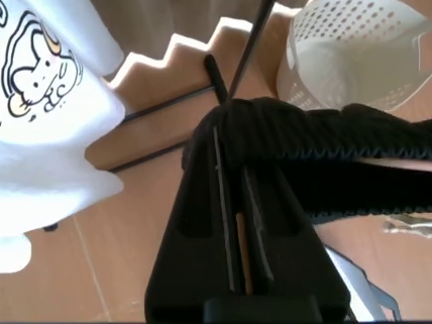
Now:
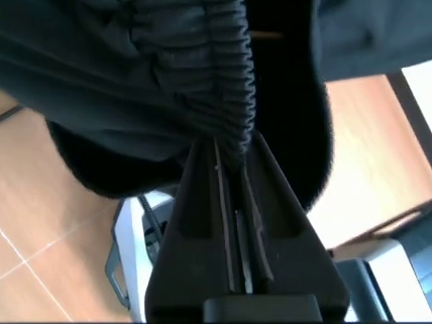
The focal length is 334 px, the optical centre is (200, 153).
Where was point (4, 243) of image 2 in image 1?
[94, 289]
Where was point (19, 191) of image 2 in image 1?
[121, 240]
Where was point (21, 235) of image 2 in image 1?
[111, 285]
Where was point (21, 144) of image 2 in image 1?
[135, 195]
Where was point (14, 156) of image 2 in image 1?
[125, 205]
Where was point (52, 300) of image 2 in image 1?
out of view
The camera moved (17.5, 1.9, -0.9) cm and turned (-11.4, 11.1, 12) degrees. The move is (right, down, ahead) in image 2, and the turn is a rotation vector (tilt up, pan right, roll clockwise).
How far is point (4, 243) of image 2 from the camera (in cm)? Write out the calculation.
Same point in image 1: (94, 289)
Lens distortion: small
With the camera's turn undone = (94, 289) rotated by (11.4, -11.1, -12) degrees = (53, 249)
Shift in x = 53 - 4 = 49 px
Pixels from centre = 53 - 200 = -147 px
Depth = (focal length * move right - pixels from centre * move ahead) / shift = (334 * 17.5 - (-147) * (-0.9)) / 49 = (5845 - 132.3) / 49 = 5712.7 / 49 = 116.6 cm
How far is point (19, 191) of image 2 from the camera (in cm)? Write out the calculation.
Same point in image 1: (121, 240)
Lens distortion: small
With the camera's turn undone = (121, 240) rotated by (11.4, -11.1, -12) degrees = (67, 197)
Shift in x = 67 - 19 = 48 px
Pixels from centre = 67 - 200 = -133 px
Depth = (focal length * move right - pixels from centre * move ahead) / shift = (334 * 17.5 - (-133) * (-0.9)) / 48 = (5845 - 119.7) / 48 = 5725.3 / 48 = 119.3 cm
